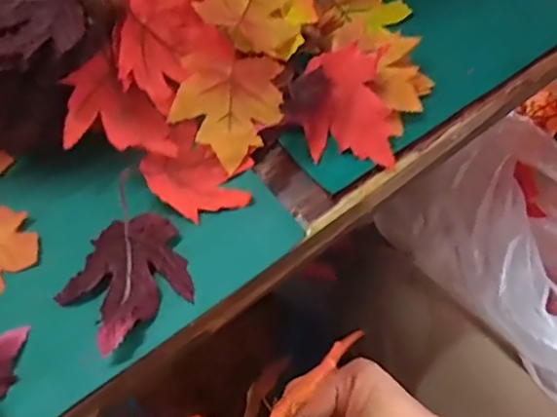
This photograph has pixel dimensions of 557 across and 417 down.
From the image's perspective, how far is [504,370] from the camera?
519mm

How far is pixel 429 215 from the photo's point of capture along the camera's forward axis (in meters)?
0.678

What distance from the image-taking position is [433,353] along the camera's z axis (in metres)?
0.534

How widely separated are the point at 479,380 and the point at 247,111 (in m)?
0.316

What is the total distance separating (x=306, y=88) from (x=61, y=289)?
223mm

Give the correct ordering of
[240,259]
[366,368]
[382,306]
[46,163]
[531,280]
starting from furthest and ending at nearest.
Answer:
[382,306], [531,280], [46,163], [240,259], [366,368]

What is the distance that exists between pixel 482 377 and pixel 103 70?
408 mm

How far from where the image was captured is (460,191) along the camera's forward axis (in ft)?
2.122

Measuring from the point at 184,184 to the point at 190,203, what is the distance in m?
0.016

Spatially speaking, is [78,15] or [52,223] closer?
[78,15]

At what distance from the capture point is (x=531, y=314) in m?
0.485

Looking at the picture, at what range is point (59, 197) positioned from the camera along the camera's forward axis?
1.339 ft

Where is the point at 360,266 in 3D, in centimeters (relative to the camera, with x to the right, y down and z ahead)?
(8.6, 6.0, 58.4)

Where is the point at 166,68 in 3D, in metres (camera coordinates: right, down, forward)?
(-0.081, -0.100, 0.403)

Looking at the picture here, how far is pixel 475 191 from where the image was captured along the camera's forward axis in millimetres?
645

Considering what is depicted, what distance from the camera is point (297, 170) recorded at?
1.368 feet

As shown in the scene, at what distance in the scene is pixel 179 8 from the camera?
406 mm

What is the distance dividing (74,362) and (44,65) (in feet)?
0.622

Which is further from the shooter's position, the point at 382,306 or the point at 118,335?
the point at 382,306

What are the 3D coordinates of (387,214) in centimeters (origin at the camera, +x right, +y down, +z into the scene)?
(13.6, 0.8, 70.3)

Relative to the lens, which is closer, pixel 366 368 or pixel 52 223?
pixel 366 368

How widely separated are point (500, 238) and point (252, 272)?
0.303 m

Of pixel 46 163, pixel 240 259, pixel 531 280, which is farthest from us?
pixel 531 280
